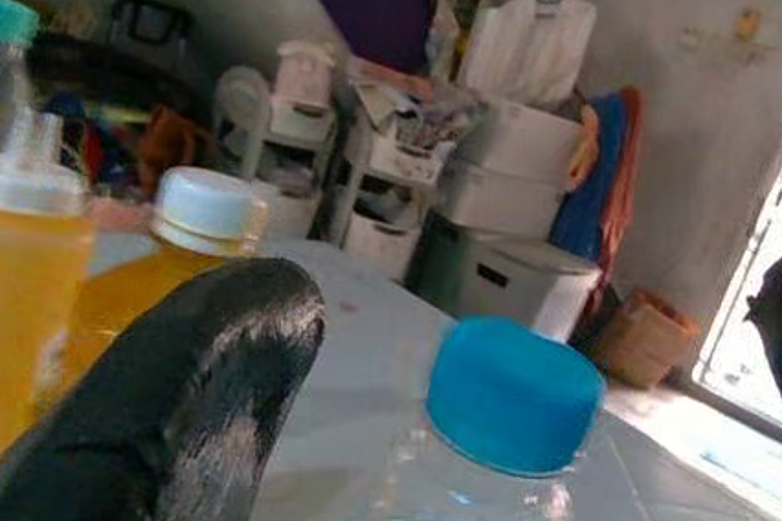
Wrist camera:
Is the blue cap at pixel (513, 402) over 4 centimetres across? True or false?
false
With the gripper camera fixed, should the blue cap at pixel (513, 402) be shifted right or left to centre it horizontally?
left
